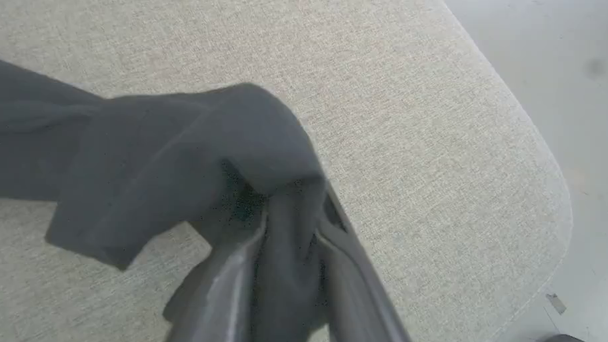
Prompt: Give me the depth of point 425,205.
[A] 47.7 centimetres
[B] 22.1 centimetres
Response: [B]

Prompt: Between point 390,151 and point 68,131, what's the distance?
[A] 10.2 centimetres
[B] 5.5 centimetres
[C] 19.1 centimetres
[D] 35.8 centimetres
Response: [C]

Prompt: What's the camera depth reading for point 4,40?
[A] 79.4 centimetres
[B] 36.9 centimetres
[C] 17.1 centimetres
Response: [C]

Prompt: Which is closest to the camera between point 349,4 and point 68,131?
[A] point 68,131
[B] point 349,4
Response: [A]

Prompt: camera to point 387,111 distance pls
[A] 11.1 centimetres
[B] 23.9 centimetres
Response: [B]

